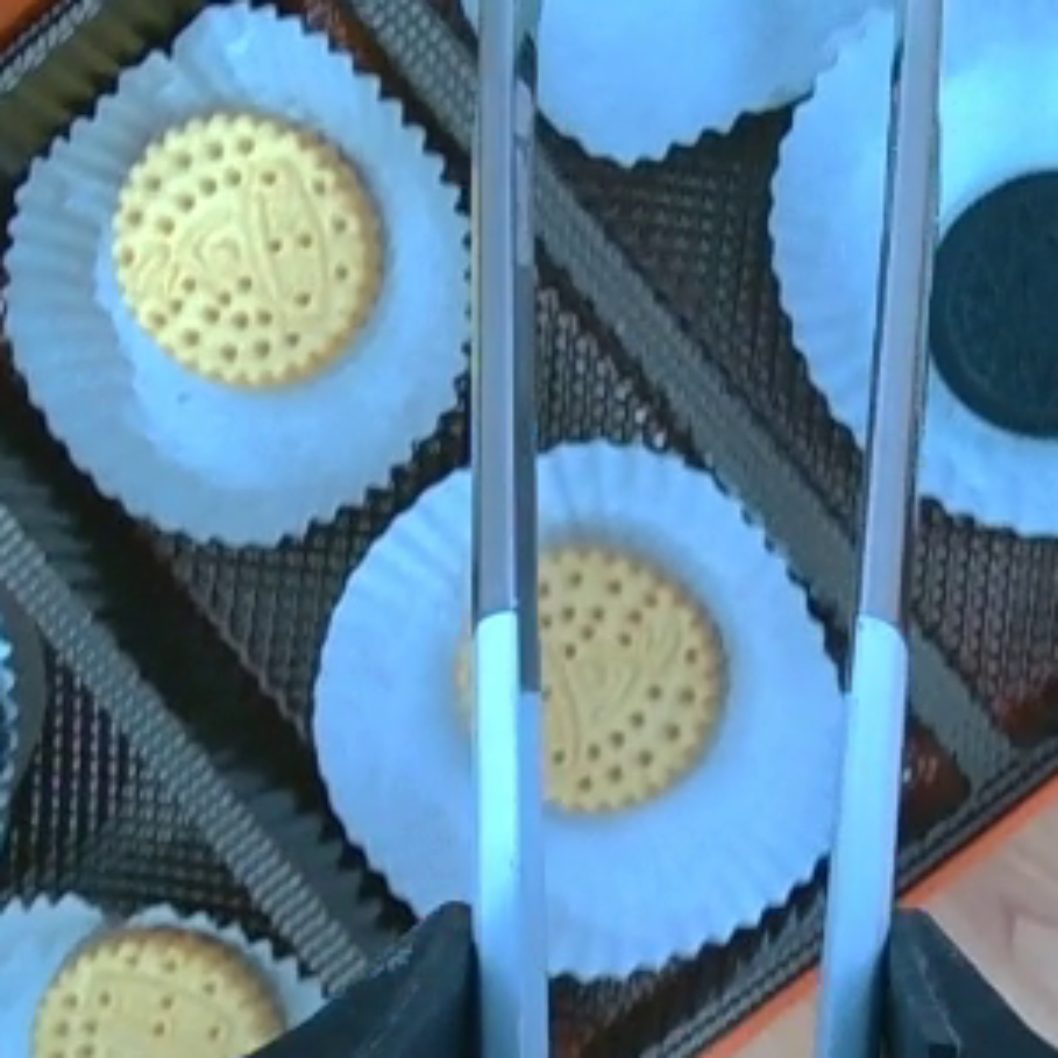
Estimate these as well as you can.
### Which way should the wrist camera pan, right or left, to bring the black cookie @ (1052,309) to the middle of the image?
Right

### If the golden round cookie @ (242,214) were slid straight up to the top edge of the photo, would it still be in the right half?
No

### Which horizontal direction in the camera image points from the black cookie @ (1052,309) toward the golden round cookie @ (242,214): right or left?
Left

